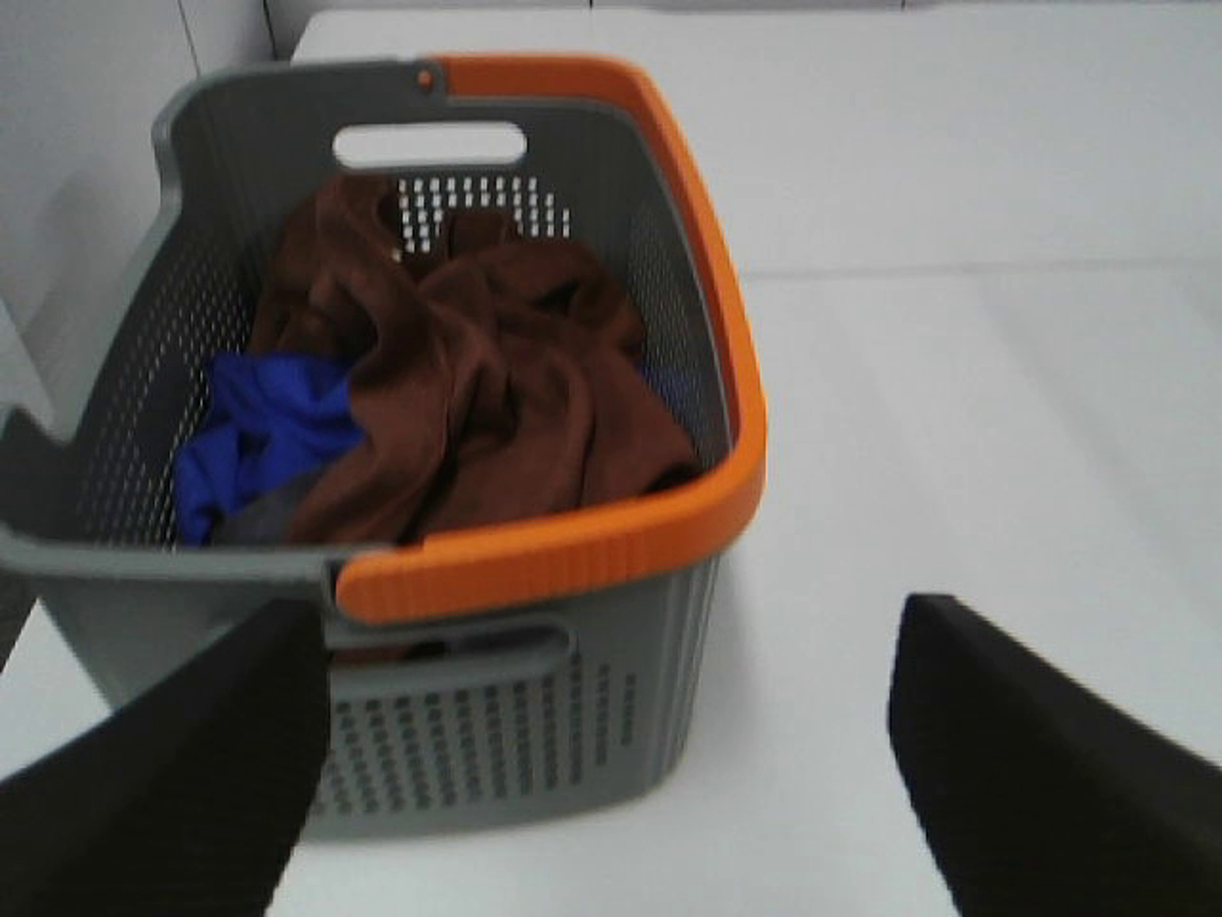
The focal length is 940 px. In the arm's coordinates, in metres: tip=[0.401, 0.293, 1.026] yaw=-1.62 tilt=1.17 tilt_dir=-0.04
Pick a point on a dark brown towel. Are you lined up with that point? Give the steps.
Dark brown towel: at (487, 392)
Spot straight below the gripper: below the image
Error right in the image ≈ -0.054 m
Error up in the image ≈ 0.267 m
Image right, in the arm's axes = (cos(yaw), sin(yaw)) = (cos(-1.62), sin(-1.62)) = (-0.049, -0.999)
Image up, in the arm's axes = (-sin(yaw), cos(yaw)) = (0.999, -0.049)
Move = error right · image right + error up · image up = -0.054 · (-0.049, -0.999) + 0.267 · (0.999, -0.049) = (0.269, 0.041) m
Target = tip + move = (0.401, 0.293) + (0.269, 0.041) = (0.670, 0.334) m
Length of the move = √(0.269² + 0.041²) = 0.272 m
Lined up (within 0.02 m)? 0.272 ≥ 0.02, so no
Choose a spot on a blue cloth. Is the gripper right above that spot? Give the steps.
Blue cloth: at (258, 440)
Spot straight below the gripper: below the image
Error right in the image ≈ -0.170 m
Error up in the image ≈ 0.267 m
Image right, in the arm's axes = (cos(yaw), sin(yaw)) = (cos(-1.62), sin(-1.62)) = (-0.049, -0.999)
Image up, in the arm's axes = (-sin(yaw), cos(yaw)) = (0.999, -0.049)
Move = error right · image right + error up · image up = -0.170 · (-0.049, -0.999) + 0.267 · (0.999, -0.049) = (0.275, 0.157) m
Target = tip + move = (0.401, 0.293) + (0.275, 0.157) = (0.676, 0.450) m
Length of the move = √(0.275² + 0.157²) = 0.317 m
Lined up (within 0.02 m)? 0.317 ≥ 0.02, so no
